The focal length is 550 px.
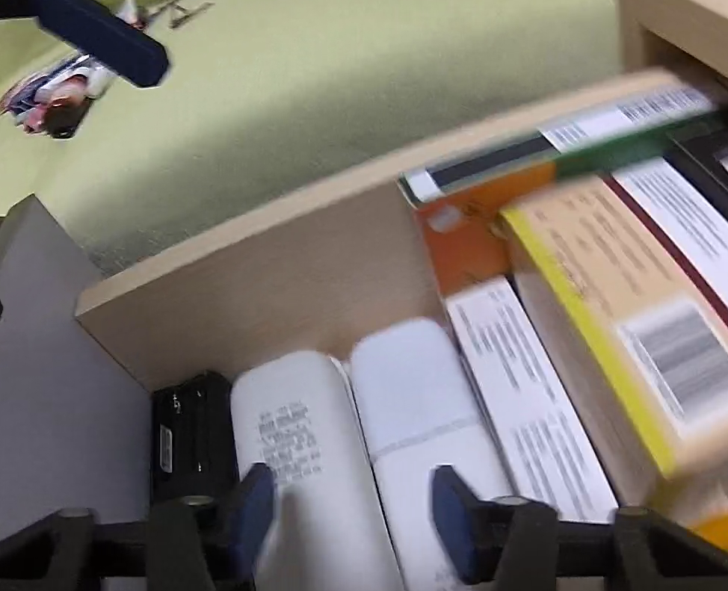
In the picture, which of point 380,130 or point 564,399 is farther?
point 380,130

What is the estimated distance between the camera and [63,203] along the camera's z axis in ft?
1.300

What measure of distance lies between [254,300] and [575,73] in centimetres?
32.7

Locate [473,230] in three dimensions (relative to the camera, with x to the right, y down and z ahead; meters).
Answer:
(0.038, -0.023, 0.193)

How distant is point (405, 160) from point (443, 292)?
51 millimetres

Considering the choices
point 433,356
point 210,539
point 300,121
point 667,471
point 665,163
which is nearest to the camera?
point 210,539

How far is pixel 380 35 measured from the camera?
1.273ft

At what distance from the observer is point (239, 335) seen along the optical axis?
0.226 metres

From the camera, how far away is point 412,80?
0.390 meters

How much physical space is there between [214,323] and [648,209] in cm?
16.5

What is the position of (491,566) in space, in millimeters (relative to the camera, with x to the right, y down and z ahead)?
(23, 47, 89)

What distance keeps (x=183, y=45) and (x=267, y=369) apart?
0.434 metres

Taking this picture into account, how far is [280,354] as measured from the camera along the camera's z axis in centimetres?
23.8

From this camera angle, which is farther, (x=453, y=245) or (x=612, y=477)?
(x=453, y=245)

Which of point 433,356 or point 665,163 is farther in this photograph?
point 433,356

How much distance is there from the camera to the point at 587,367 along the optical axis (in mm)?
148

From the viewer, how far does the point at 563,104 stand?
7.87 inches

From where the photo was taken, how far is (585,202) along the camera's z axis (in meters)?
0.177

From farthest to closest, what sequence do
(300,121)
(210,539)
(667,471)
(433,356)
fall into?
(300,121), (433,356), (667,471), (210,539)

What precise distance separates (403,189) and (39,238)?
5.40 inches

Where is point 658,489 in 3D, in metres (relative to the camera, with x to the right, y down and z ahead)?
(0.072, 0.046, 0.118)

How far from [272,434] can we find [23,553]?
131 mm

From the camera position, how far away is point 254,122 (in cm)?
38.3
